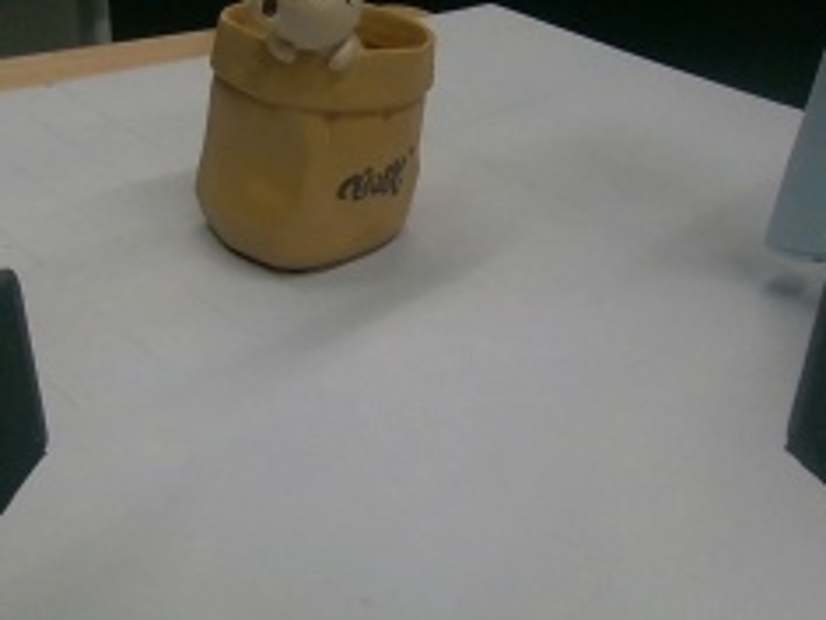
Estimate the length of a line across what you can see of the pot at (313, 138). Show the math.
True size ≈ 7.5 cm
Edges: (207, 122), (419, 147)
Size in the image = √((419 - 207)² + (147 - 122)²) = 213 px
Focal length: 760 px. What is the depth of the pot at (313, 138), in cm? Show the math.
Distance from the camera = focal length × true size / size in the image = 760 × 7.5 / 213 = 26.8 cm
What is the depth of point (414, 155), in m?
0.283
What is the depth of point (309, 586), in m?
0.172
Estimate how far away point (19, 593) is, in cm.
16.1
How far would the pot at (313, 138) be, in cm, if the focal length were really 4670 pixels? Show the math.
Distance from the camera = focal length × true size / size in the image = 4670 × 7.5 / 213 = 164.4 cm
